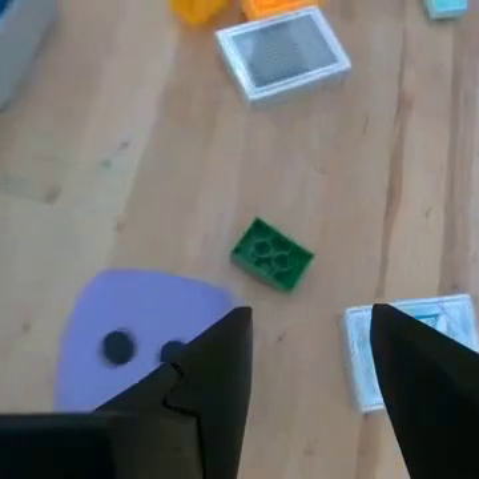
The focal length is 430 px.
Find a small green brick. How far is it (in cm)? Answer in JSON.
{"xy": [272, 253], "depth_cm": 28.9}
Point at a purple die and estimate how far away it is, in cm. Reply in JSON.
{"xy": [128, 353], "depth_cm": 20.0}
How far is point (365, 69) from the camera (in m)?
0.366
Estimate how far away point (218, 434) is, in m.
0.071
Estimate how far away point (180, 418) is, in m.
0.055
